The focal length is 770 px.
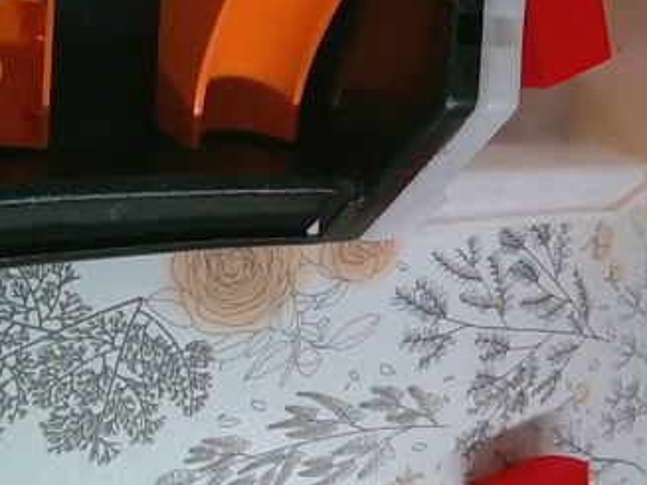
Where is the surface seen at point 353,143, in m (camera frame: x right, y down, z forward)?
(0.008, -0.025, 0.197)

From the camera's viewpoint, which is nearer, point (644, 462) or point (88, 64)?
point (88, 64)

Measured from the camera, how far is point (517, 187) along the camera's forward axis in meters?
0.228

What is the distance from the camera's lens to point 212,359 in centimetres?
23.8

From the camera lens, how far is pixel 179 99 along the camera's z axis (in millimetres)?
196

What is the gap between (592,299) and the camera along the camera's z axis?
31.7cm

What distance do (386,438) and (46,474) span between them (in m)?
0.112

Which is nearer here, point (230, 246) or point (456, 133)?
point (456, 133)

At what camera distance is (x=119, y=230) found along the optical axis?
0.181 m

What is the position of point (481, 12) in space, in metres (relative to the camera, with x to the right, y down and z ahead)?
(0.034, -0.050, 0.163)

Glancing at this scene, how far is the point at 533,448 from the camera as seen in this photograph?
0.316 meters

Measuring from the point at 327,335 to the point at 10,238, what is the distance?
11.1cm

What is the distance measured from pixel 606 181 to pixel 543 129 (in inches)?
1.66

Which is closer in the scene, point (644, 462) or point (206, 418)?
point (206, 418)

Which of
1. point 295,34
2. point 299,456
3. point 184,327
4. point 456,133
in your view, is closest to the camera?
point 456,133

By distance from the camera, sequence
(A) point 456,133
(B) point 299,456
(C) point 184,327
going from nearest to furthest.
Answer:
(A) point 456,133, (C) point 184,327, (B) point 299,456

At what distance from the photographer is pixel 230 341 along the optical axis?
0.785 ft

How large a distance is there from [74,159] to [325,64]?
0.223 feet

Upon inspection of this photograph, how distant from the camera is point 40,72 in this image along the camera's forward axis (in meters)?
0.179

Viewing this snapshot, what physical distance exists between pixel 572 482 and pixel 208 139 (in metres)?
0.201

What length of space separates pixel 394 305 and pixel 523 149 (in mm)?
70

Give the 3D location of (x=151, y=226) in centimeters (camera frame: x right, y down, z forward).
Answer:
(-3.8, -0.4, 18.3)

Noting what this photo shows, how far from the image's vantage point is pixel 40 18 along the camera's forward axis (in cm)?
17.5
